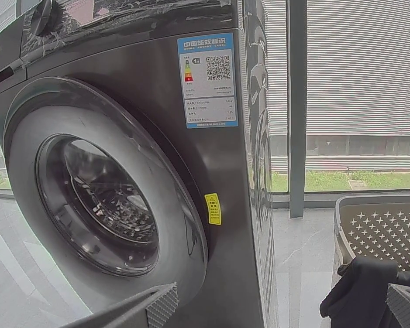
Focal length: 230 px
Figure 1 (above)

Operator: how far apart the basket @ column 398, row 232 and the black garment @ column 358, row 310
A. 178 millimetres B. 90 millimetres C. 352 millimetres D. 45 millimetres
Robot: C
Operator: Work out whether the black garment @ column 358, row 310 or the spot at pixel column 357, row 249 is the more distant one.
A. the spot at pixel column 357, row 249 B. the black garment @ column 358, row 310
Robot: A
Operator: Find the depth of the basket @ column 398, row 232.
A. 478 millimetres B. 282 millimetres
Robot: A
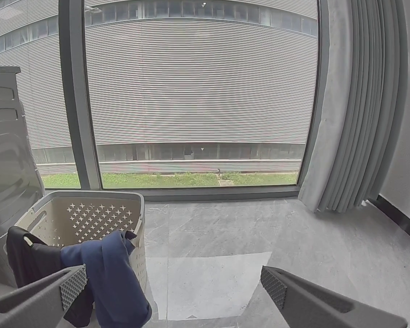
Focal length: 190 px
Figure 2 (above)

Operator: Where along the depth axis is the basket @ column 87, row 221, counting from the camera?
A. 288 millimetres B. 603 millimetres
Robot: B
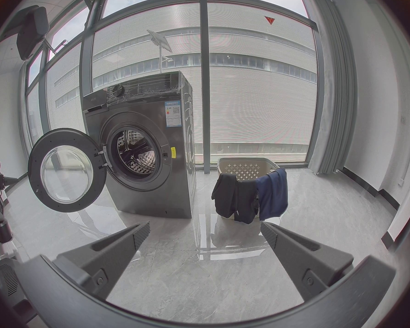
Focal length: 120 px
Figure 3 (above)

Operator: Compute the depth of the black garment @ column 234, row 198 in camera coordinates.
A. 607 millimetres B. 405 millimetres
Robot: A
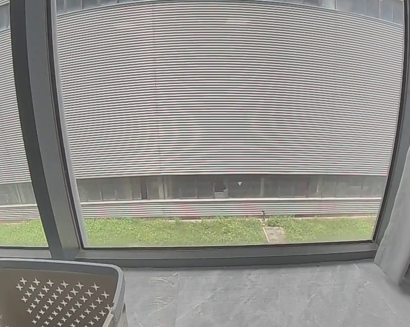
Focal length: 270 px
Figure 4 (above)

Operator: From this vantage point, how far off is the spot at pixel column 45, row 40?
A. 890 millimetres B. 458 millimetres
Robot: A
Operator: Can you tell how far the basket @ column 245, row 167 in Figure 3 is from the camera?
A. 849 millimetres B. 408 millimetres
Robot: A
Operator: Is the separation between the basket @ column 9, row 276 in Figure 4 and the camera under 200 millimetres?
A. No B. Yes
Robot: A
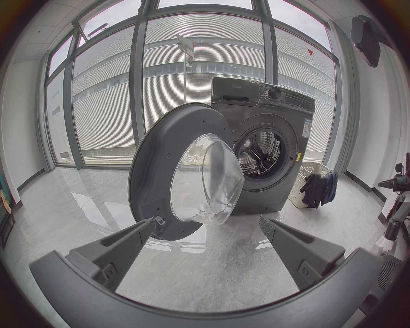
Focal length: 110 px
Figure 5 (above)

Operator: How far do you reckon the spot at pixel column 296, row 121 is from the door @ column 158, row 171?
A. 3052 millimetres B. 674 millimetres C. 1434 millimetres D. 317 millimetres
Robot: B
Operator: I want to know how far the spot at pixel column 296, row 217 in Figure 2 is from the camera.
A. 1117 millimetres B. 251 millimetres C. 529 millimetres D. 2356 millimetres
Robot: A
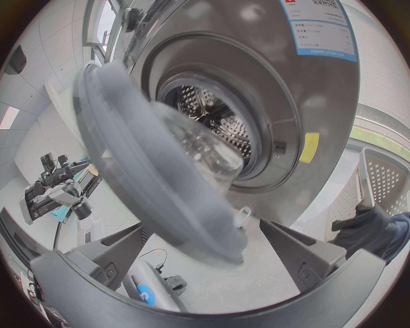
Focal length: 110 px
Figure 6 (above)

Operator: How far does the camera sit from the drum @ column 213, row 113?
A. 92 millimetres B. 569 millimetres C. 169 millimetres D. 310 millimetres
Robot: B
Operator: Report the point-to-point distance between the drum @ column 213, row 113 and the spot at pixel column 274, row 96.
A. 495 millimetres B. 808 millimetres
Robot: A
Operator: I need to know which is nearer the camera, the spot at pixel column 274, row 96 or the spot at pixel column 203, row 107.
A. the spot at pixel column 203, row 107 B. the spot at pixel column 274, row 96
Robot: B
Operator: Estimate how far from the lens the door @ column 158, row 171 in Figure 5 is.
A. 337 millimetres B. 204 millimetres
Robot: B
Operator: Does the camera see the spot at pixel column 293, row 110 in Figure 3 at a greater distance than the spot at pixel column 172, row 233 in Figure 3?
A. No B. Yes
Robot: B
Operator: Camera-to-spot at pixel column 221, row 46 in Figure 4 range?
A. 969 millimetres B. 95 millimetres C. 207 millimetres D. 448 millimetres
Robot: A
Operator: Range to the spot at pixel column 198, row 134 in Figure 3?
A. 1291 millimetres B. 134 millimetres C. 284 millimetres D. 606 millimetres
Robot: A
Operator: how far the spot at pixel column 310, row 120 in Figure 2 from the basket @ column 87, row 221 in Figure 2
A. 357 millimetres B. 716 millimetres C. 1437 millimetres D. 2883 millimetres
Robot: C
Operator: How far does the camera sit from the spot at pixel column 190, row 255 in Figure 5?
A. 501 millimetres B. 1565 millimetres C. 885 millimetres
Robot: A
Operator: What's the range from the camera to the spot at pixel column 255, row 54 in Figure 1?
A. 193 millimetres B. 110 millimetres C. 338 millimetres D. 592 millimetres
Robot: C
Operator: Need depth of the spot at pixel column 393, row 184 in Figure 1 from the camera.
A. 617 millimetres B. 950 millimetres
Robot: B
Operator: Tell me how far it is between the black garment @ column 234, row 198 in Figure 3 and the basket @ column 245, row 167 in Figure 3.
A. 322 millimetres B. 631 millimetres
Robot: A
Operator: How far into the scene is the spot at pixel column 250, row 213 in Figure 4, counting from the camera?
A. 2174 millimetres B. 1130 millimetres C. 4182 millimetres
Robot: B
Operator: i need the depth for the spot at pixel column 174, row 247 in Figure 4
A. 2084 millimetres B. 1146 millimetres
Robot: B
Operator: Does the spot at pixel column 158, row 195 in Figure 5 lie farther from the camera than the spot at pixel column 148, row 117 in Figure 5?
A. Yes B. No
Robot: B
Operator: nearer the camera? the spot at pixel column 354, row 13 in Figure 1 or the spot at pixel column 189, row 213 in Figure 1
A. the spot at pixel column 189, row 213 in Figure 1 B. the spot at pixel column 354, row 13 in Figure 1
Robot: A
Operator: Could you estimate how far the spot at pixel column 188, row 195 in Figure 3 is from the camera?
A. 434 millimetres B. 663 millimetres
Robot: B
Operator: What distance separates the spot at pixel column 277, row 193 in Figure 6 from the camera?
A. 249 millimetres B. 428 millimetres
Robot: A
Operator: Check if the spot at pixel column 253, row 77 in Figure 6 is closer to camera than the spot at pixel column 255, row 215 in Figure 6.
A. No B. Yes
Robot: B
